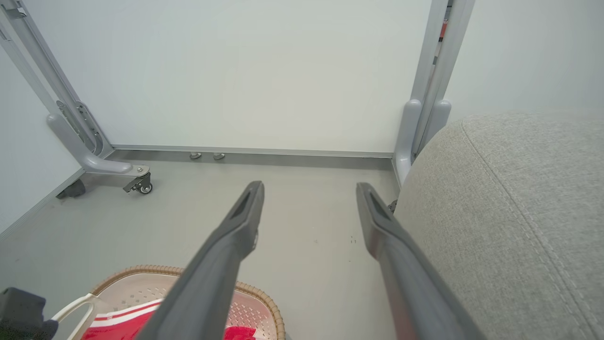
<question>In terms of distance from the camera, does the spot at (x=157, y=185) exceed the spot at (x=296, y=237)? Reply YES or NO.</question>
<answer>YES</answer>
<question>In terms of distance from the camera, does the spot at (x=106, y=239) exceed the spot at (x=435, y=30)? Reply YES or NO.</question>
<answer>YES</answer>
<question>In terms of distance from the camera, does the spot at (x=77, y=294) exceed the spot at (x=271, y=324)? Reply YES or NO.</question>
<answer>YES</answer>
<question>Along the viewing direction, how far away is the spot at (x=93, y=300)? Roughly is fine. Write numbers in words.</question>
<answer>thirty centimetres</answer>
